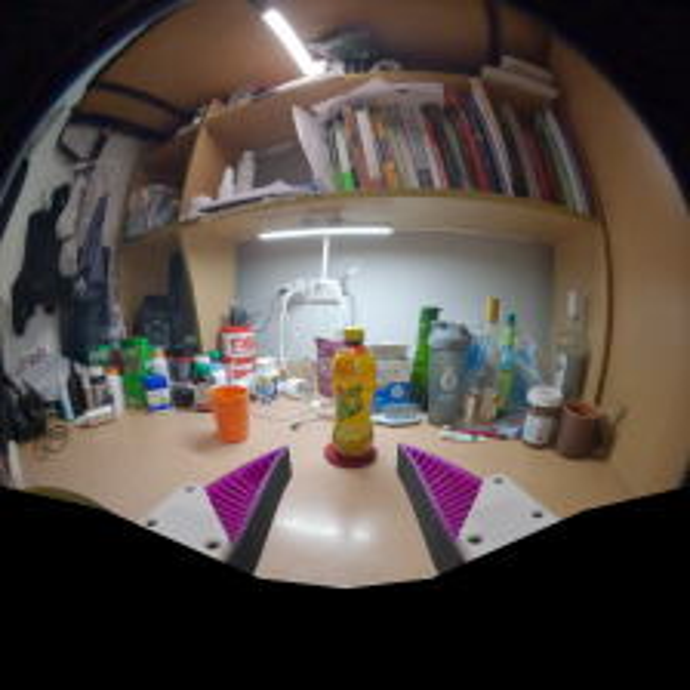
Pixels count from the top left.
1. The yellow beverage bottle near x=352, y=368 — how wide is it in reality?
About 5.9 cm.
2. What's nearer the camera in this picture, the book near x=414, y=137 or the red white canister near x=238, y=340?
Going with the book.
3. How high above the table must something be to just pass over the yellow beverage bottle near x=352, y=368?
Its top is 20.3 cm up.
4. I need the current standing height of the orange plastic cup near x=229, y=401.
It's 9.2 cm tall.
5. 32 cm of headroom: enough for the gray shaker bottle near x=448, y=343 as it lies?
yes
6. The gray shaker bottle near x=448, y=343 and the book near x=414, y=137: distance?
44.7 cm
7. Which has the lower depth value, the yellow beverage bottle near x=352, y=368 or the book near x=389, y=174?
The closer one is the yellow beverage bottle.
